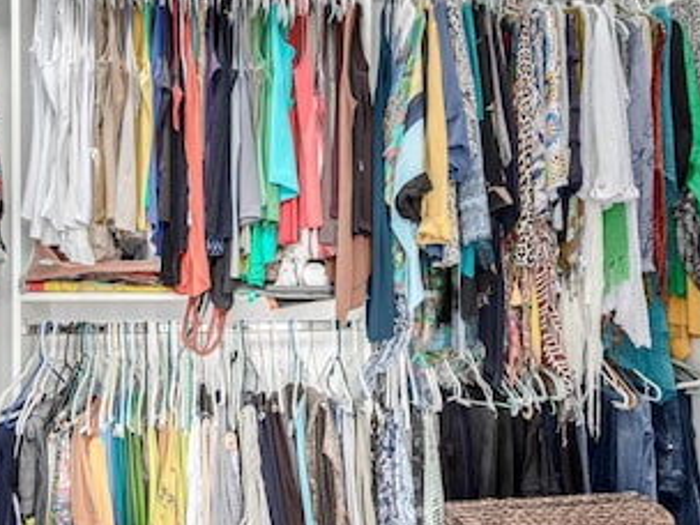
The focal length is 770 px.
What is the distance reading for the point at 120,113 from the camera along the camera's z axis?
201cm

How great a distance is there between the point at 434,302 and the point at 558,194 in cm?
45

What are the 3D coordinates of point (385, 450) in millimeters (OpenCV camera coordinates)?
(98, 522, 2131)

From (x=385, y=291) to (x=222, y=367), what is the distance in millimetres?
576

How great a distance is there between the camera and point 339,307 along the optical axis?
208 cm

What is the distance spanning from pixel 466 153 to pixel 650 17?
2.41 feet

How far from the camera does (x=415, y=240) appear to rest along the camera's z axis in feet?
6.63

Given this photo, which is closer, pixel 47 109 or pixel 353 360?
pixel 47 109

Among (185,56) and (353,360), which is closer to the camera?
(185,56)

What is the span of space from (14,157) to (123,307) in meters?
0.63

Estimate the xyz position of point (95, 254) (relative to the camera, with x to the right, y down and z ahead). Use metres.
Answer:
(-0.69, -0.02, 2.06)

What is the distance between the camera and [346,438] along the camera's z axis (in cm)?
213

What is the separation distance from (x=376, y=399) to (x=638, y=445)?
2.47 ft

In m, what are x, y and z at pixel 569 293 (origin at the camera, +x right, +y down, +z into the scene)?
(0.62, 0.09, 2.18)

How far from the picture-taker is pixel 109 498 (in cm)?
201

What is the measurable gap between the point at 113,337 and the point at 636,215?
1.53 meters

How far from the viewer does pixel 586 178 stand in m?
2.06

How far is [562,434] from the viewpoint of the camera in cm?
219

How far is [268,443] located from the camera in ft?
6.80

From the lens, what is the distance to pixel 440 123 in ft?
6.50

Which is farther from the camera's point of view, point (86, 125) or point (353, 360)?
point (353, 360)
